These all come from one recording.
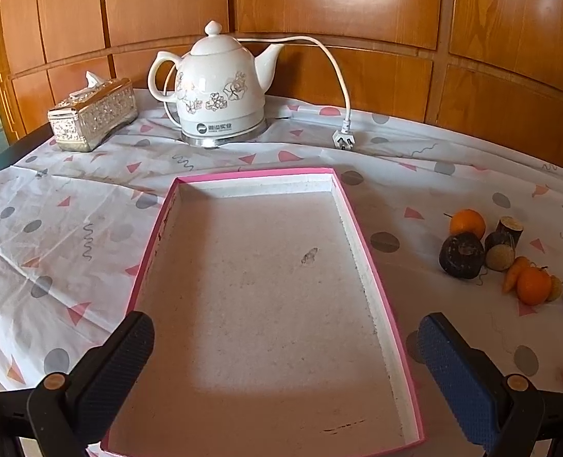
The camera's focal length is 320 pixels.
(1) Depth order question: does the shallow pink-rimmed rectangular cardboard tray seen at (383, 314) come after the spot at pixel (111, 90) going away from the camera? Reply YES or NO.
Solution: NO.
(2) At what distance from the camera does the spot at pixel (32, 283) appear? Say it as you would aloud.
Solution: Twenty-six centimetres.
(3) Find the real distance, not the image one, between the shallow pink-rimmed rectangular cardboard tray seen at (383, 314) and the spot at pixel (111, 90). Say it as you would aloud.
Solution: Sixty-two centimetres.
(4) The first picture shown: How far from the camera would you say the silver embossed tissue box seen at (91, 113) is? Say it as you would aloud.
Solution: Forty-nine centimetres.
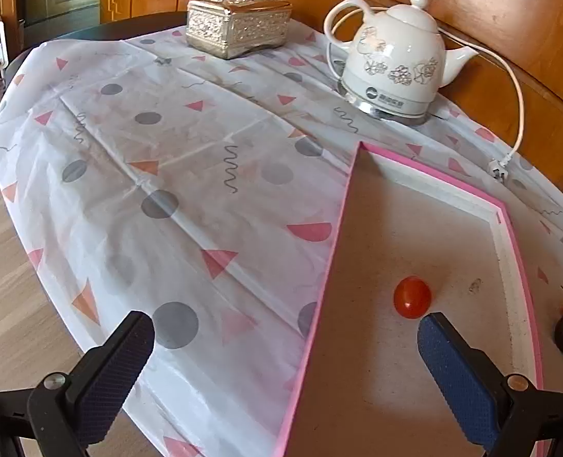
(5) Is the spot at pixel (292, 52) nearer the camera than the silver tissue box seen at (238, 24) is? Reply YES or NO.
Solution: NO.
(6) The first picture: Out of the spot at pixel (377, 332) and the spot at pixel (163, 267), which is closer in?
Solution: The spot at pixel (377, 332).
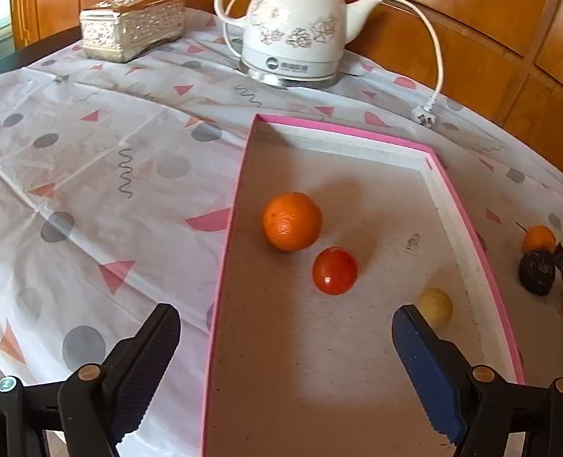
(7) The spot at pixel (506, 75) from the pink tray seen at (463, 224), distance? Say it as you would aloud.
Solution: Thirty-five centimetres.
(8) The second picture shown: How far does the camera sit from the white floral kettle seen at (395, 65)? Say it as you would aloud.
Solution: Thirty-six centimetres.
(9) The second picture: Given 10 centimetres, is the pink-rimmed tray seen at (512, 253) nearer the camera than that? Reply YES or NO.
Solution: NO.
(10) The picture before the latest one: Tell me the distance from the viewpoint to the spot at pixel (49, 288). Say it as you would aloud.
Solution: Twenty centimetres.
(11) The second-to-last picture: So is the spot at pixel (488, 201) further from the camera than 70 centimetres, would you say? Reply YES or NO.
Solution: NO.
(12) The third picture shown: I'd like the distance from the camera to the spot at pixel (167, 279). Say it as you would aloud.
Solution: Nineteen centimetres.
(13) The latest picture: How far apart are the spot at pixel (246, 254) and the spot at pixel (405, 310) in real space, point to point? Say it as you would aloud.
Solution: Twelve centimetres.
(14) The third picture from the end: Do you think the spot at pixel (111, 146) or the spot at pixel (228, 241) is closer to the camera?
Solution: The spot at pixel (228, 241).
